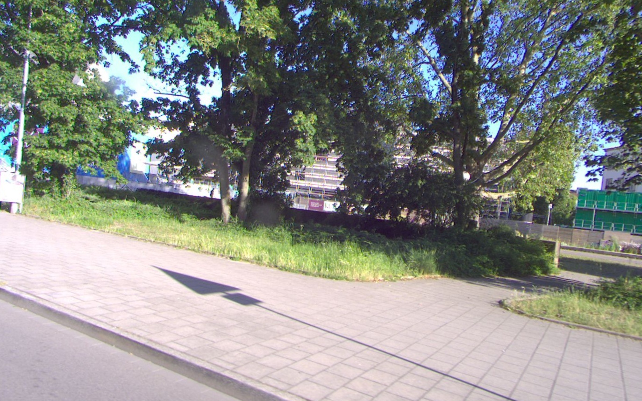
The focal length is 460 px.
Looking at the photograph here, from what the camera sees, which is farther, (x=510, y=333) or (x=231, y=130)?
(x=231, y=130)

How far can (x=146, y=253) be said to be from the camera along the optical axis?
9.91 meters

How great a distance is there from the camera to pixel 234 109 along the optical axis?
710 inches

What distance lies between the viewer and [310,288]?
8.05m

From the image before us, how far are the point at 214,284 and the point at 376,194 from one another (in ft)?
37.8

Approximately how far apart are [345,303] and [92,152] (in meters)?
13.1

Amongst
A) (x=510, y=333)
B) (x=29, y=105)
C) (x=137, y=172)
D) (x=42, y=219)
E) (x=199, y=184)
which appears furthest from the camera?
(x=199, y=184)

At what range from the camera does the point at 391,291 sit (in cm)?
874

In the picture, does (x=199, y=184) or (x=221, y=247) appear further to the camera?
(x=199, y=184)

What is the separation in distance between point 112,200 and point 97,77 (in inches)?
310

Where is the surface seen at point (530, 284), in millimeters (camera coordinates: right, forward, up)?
(5428, 11898, -2092)

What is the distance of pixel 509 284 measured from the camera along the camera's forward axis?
11.4 m

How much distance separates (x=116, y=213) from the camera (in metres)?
17.1

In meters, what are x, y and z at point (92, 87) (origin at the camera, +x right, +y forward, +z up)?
(-6.94, 14.18, 3.29)

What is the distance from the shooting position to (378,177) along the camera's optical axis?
18676mm

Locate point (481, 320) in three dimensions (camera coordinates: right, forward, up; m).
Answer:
(2.48, 7.02, -1.78)

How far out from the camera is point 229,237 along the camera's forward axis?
14023mm

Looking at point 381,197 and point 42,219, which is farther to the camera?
point 381,197

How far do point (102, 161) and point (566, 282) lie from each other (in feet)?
53.8

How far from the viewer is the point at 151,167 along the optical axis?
226 feet

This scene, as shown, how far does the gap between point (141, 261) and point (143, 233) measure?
4409 millimetres

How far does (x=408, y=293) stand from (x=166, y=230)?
8750 mm

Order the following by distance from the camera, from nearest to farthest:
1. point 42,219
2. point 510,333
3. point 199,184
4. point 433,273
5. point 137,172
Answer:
point 510,333, point 433,273, point 42,219, point 137,172, point 199,184
